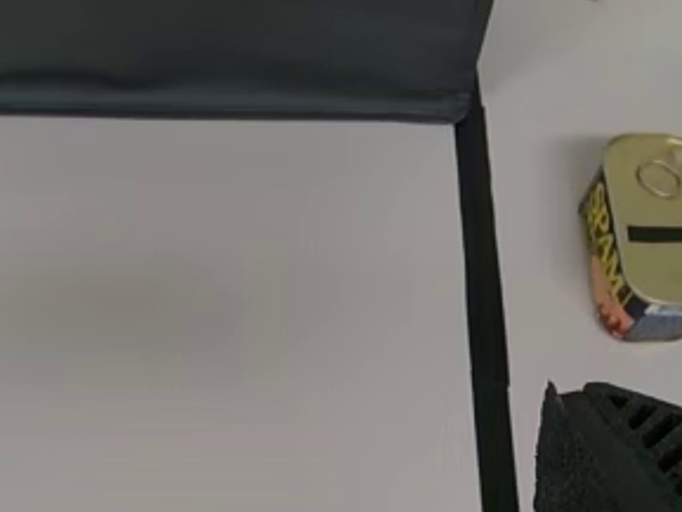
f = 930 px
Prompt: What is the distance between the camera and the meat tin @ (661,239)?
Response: ~46.8 centimeters

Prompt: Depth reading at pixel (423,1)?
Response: ~48.5 centimeters

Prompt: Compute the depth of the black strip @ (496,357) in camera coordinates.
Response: ~48.1 centimeters

